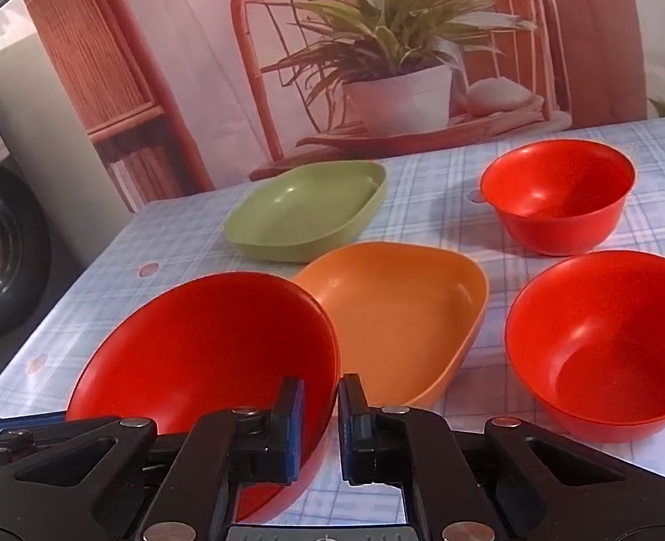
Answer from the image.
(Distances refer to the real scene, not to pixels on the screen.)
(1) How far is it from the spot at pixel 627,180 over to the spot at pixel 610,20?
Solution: About 33.7 centimeters
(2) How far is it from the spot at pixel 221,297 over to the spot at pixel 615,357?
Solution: About 21.6 centimeters
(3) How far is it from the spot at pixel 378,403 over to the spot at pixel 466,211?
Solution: About 20.8 centimeters
